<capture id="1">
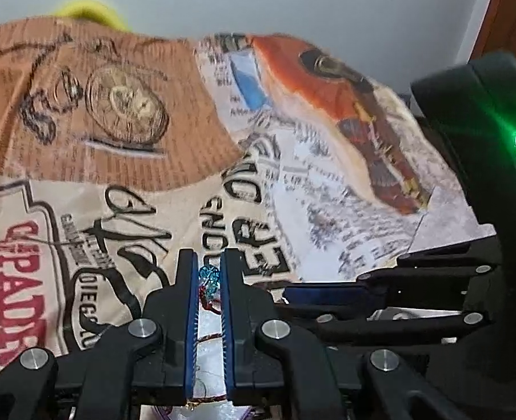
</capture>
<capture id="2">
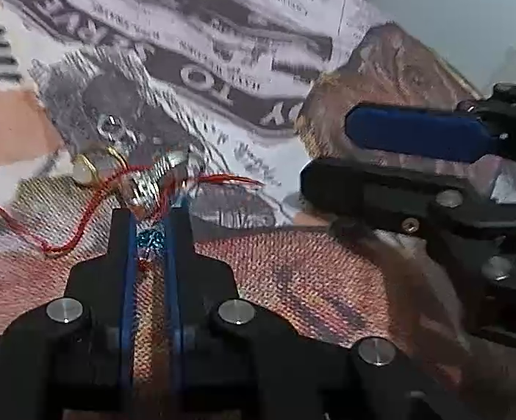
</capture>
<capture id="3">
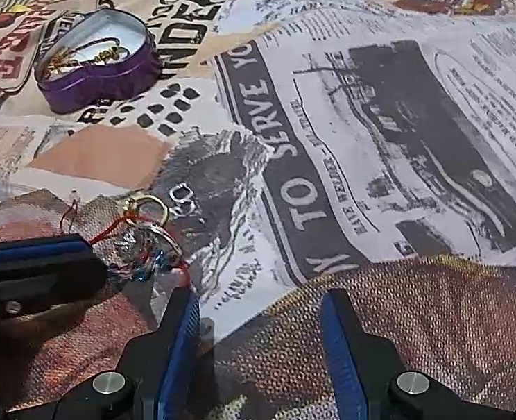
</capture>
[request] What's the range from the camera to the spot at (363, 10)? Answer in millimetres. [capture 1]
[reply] The depth is 1375 mm.
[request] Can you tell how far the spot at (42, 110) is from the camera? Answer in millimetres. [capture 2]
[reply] It's roughly 154 mm from the lens.
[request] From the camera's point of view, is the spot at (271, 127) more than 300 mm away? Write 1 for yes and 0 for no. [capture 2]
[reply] 0
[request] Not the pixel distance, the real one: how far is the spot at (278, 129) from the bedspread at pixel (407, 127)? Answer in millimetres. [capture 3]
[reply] It comes to 75 mm.
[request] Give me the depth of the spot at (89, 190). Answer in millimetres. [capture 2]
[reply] Its depth is about 143 mm.
